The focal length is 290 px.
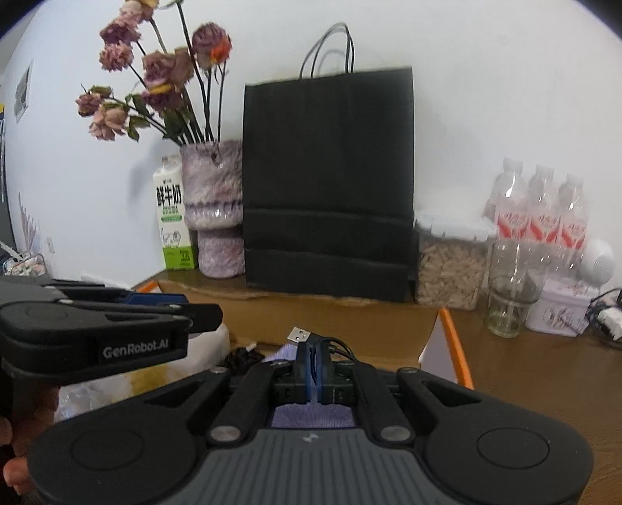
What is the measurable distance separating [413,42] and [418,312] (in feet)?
1.418

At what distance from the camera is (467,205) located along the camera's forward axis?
41.9cm

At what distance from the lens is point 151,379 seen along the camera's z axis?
0.169 m

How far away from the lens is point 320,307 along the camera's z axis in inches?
11.19

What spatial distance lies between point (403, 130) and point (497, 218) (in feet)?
0.633

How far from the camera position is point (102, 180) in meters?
0.703

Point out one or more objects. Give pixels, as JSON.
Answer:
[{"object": "USB cable", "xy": [301, 334]}]

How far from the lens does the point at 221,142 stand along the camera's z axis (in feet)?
1.336

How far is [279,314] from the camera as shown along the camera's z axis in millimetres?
300

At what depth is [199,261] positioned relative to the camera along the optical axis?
52.4cm

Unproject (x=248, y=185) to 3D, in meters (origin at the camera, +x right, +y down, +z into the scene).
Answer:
(-0.097, -0.146, 0.418)

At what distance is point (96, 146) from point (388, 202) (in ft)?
3.013

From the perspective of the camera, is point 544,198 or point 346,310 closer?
point 346,310

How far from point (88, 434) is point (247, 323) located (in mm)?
274

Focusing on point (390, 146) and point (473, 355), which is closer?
point (473, 355)

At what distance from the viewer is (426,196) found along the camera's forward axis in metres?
0.440

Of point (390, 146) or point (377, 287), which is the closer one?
point (390, 146)

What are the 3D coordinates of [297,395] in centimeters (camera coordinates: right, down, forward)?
(-0.5, 3.8, 8.9)
